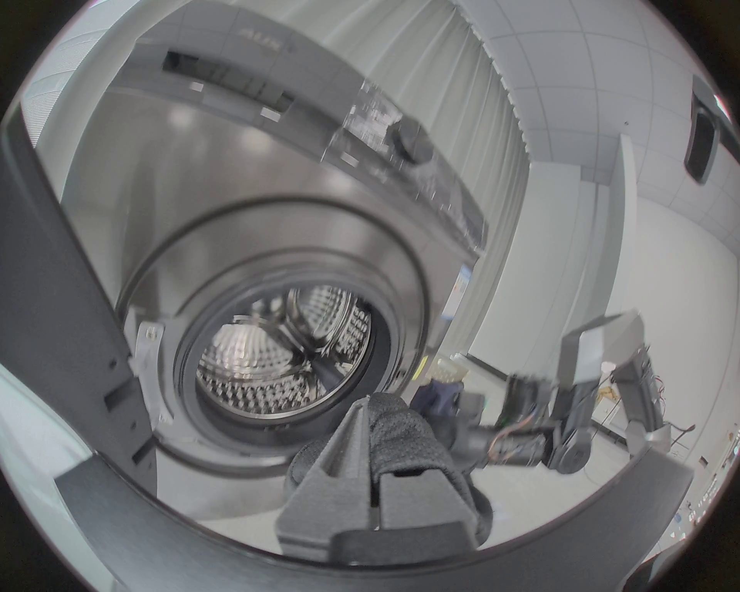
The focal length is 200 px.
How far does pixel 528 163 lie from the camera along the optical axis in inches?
72.86

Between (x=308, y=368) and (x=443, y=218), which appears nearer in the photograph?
(x=443, y=218)

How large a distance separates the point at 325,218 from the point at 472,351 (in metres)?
2.547

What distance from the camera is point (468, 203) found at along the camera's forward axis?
30.7 cm

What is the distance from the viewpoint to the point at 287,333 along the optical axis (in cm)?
51.9

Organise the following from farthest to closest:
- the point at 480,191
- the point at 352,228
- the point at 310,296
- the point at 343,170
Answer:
the point at 480,191
the point at 310,296
the point at 352,228
the point at 343,170

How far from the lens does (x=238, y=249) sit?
15.0 centimetres

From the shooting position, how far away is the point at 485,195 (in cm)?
132.0

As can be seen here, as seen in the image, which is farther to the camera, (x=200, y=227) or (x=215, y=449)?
(x=215, y=449)

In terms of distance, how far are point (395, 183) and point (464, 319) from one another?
6.408 ft

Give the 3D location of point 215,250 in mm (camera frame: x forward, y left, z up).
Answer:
(138, 127, 38)

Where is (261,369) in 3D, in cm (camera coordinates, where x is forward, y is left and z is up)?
(49.4, 29.7, -20.5)

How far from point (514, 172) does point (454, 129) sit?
4.160 feet

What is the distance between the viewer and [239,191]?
0.127m

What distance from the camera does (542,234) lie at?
182.0cm

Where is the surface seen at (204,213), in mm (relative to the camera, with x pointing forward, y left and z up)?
(119, 125, 63)

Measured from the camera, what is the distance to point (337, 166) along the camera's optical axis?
163 millimetres

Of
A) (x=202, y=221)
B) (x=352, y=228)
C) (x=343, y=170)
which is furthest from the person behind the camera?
(x=352, y=228)

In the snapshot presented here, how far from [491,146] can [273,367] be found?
1984 mm

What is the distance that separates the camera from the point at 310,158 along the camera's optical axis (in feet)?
0.481

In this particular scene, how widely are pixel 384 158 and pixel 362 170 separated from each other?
0.029m

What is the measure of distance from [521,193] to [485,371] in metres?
2.185

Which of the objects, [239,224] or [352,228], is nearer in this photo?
[239,224]
